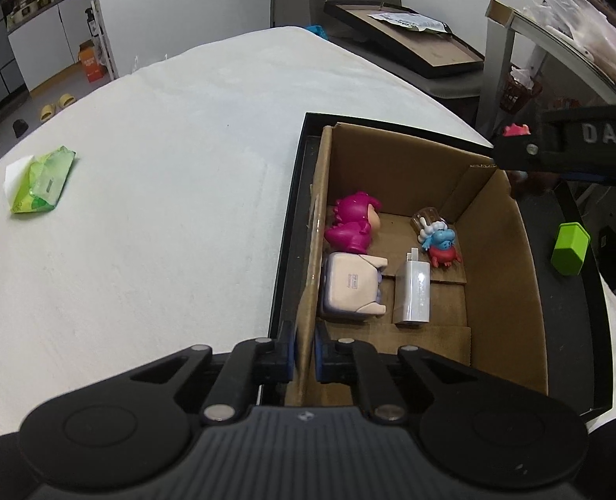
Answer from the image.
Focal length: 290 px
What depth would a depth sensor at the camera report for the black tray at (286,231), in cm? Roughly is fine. 23 cm.
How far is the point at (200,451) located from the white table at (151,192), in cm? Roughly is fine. 28 cm.
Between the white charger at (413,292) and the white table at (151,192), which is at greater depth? The white table.
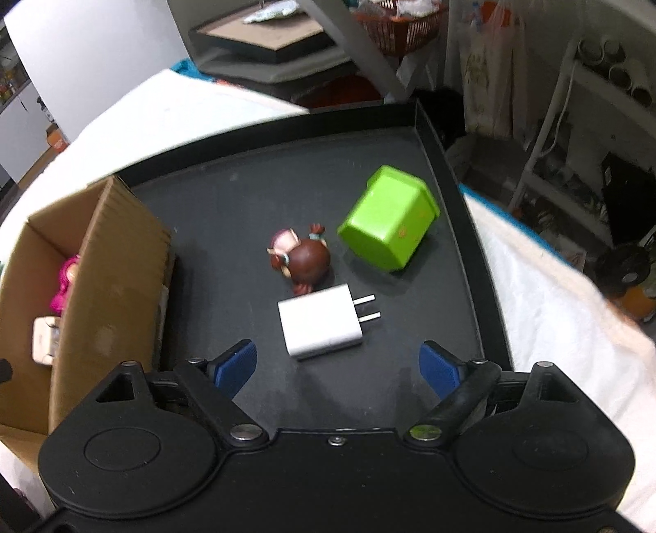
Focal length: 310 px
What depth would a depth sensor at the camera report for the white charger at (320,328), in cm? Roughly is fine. 17 cm.
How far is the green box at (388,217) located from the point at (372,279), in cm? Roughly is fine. 5 cm.
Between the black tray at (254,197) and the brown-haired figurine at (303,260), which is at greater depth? The black tray.
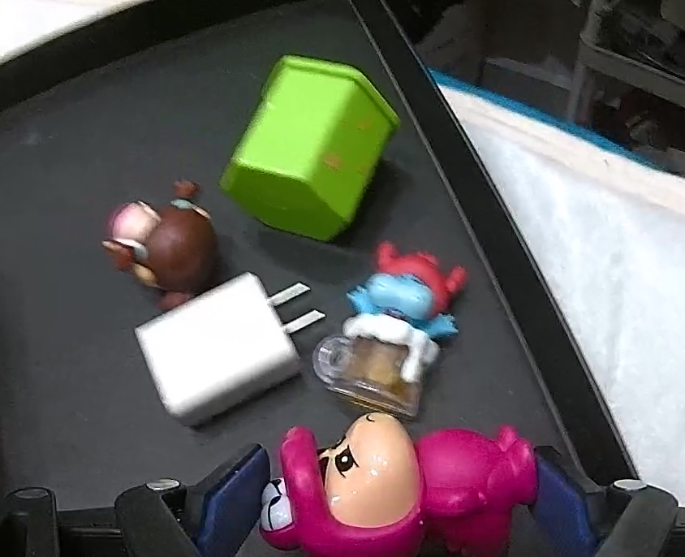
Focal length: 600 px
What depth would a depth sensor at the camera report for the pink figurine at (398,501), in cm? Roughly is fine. 12 cm.
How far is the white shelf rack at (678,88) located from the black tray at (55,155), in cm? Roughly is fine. 52 cm.
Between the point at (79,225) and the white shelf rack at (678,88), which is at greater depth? The white shelf rack at (678,88).
